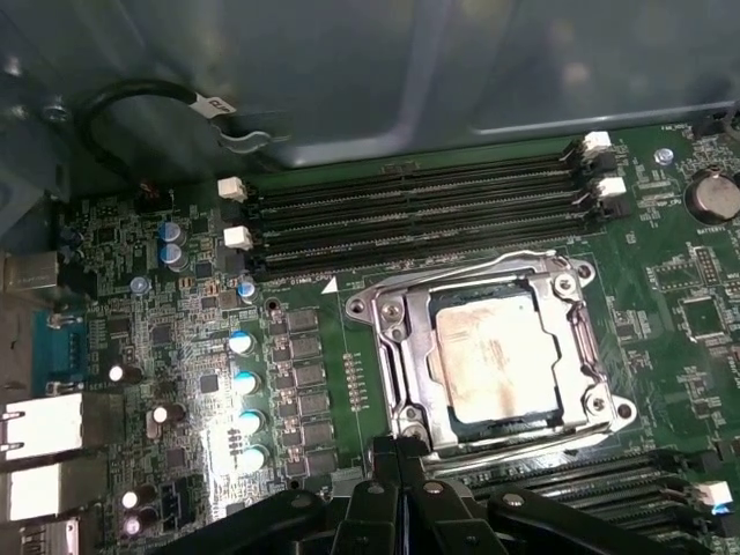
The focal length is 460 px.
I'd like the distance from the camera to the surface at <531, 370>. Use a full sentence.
Relative to the camera, the surface at <531, 370> sits at a depth of 17.0 centimetres.
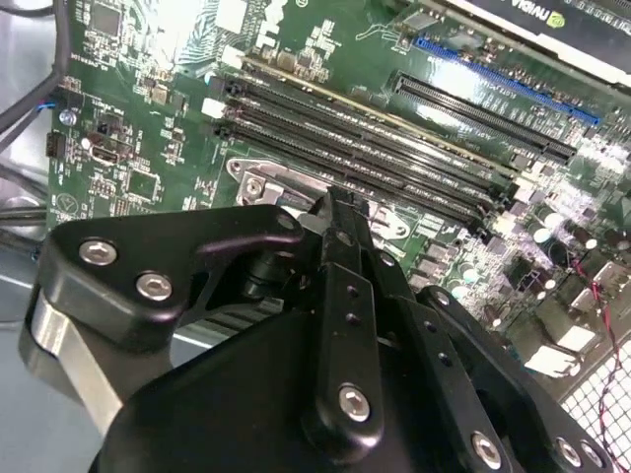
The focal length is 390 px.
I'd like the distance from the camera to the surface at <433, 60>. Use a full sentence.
Relative to the camera, the surface at <433, 60> sits at a depth of 17.3 centimetres.
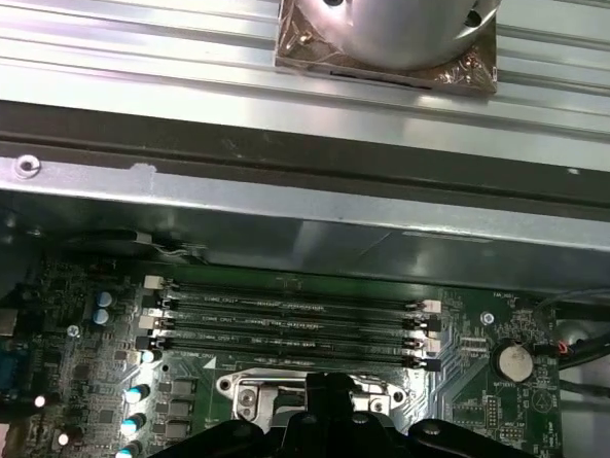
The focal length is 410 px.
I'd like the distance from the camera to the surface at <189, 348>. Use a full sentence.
Relative to the camera, the surface at <189, 348> sits at a depth of 21.6 centimetres.
